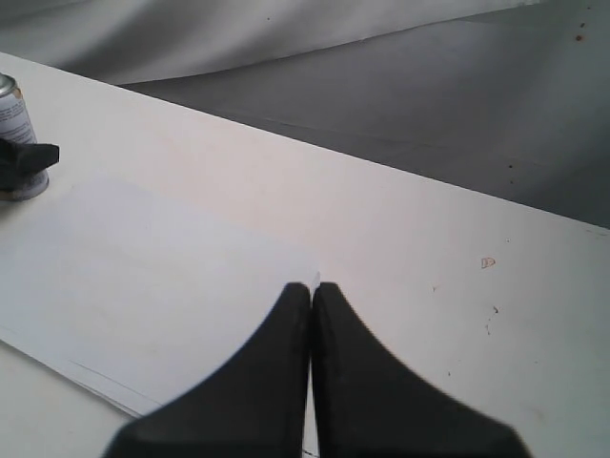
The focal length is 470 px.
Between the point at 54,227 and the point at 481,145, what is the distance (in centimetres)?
72.6

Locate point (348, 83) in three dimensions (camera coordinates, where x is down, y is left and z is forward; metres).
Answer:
(-0.243, -0.085, 0.903)

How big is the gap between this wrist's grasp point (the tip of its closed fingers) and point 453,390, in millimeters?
343

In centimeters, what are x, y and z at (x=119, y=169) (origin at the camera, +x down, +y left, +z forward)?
(-5.2, 23.6, 60.4)

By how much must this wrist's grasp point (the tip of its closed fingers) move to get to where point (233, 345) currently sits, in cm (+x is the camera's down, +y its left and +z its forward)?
(8.8, 6.6, 30.5)

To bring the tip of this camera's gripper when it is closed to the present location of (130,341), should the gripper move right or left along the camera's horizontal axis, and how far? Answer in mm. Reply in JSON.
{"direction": "left", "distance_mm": 156}

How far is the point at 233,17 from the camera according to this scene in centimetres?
88.4

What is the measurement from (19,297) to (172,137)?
303 mm

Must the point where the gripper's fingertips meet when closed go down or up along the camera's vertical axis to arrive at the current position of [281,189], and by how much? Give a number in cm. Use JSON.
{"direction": "up", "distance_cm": 6.1}

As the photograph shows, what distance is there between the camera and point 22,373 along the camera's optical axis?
1.274 ft

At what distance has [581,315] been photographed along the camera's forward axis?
0.491 metres

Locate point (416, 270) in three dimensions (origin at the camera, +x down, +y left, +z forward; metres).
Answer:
(0.066, -0.124, 0.518)

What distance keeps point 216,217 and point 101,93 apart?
34.7 centimetres

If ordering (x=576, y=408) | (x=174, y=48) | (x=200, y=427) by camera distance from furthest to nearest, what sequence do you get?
(x=174, y=48)
(x=576, y=408)
(x=200, y=427)

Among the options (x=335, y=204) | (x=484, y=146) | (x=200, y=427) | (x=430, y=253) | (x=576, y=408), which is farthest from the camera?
(x=484, y=146)

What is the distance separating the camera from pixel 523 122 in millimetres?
834

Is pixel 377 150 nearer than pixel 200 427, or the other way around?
pixel 200 427

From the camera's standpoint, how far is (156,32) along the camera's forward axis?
3.123 feet

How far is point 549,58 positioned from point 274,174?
1.605ft

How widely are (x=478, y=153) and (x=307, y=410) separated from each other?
67.4 cm

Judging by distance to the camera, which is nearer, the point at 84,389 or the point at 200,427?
the point at 200,427

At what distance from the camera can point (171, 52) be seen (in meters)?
0.983

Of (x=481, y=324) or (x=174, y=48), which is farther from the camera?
(x=174, y=48)

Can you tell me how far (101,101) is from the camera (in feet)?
2.386

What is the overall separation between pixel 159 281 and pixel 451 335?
0.291 meters

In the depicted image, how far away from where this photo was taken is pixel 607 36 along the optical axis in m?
0.710

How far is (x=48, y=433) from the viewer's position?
1.165 ft
